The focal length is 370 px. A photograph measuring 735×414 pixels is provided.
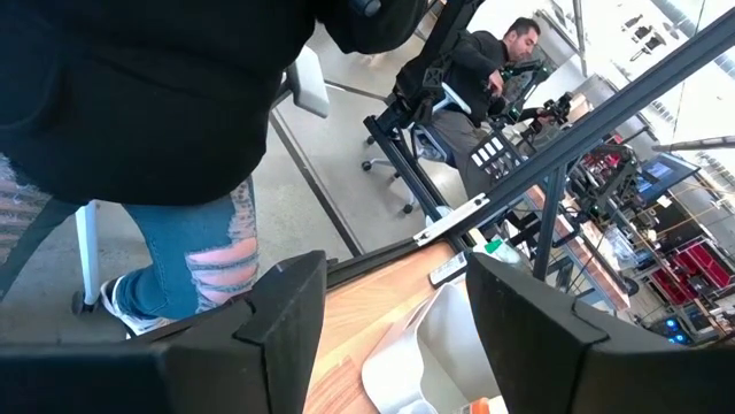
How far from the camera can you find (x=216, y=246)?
2.272 feet

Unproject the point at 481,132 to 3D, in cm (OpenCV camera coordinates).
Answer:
(70.9, -43.6, 227.0)

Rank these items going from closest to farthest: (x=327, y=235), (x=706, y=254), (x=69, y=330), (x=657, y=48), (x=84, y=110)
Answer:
(x=84, y=110) < (x=69, y=330) < (x=327, y=235) < (x=657, y=48) < (x=706, y=254)

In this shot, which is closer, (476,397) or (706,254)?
(476,397)

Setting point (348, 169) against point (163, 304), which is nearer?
point (163, 304)

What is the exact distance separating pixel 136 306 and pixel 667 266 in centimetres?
651.0

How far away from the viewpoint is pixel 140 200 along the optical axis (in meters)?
0.555

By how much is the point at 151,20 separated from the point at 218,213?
36.3 centimetres

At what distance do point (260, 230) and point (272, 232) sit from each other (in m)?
0.053

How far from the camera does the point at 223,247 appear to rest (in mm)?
700

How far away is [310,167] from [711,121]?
4.740 metres

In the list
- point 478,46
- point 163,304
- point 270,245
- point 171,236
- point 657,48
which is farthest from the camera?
point 657,48

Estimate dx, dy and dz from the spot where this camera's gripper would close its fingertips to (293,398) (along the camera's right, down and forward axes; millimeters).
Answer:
(-25, 21, -34)

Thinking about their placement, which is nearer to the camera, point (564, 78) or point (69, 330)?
point (69, 330)

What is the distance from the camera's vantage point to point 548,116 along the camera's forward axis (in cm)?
247.5

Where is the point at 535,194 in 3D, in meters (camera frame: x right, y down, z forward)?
(0.795, -0.044, 1.736)

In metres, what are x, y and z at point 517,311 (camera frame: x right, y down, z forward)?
(0.032, 0.022, 0.078)

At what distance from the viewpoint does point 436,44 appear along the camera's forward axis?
642 millimetres

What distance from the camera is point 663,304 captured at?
205.91 inches

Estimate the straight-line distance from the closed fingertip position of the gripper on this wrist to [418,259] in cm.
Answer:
48.2

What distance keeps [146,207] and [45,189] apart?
15.2cm

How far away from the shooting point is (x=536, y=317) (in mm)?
71

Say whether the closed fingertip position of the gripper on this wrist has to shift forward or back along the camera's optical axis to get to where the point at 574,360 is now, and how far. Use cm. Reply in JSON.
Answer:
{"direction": "back", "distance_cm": 4.8}

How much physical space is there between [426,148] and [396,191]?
386mm

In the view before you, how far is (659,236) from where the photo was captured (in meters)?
5.266

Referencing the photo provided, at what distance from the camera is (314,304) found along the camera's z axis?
89 millimetres

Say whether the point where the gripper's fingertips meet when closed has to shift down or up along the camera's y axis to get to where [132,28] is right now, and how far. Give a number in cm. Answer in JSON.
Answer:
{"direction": "up", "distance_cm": 20.4}
